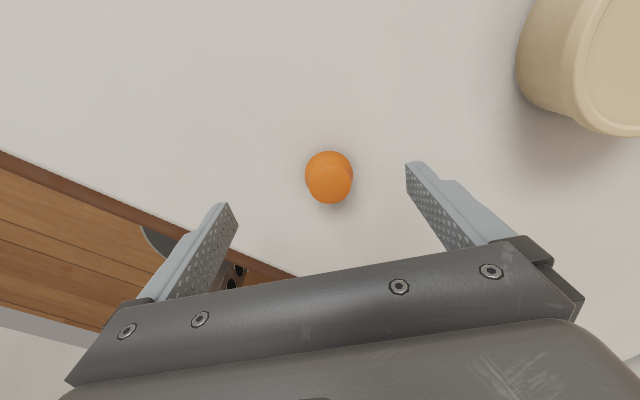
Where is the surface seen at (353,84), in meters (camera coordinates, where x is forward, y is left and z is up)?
(0.179, -0.025, 0.085)

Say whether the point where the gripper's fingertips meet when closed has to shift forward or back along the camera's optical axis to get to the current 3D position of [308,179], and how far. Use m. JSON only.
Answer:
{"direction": "forward", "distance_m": 0.050}

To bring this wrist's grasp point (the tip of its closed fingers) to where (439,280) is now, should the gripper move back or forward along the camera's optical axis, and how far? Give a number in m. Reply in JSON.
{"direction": "back", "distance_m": 0.097}

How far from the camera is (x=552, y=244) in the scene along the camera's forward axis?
0.26 metres

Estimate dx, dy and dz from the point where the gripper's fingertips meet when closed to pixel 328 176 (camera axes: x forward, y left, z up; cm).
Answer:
(3.5, -0.9, 1.6)

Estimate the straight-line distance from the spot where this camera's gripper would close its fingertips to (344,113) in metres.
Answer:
0.08

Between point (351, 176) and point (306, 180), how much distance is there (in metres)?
0.04

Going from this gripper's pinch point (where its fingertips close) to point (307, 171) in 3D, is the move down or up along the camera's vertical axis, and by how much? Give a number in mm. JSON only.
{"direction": "up", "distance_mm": 22}

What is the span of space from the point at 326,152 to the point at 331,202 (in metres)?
0.04

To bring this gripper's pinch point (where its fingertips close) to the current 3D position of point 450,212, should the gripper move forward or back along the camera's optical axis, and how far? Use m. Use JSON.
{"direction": "back", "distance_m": 0.057}

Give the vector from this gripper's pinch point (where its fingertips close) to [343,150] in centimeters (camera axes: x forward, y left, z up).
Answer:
(5.2, -2.2, 3.9)

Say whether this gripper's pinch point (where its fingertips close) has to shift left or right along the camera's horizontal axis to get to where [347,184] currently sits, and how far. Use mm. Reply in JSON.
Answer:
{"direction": "right", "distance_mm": 24}

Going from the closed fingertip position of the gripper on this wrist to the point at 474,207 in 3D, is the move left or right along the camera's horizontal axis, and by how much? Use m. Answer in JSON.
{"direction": "right", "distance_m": 0.062}

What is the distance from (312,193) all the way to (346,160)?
0.129ft

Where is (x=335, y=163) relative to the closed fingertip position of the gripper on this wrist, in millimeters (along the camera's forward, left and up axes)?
(39, -14, 27)

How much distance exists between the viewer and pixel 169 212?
0.767 feet

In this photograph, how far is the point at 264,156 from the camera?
0.21m

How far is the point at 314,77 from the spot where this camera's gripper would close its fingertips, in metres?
0.09

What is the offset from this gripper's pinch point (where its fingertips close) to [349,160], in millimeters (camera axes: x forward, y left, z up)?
(56, -28, 32)

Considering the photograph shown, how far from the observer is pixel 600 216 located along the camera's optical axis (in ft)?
0.79
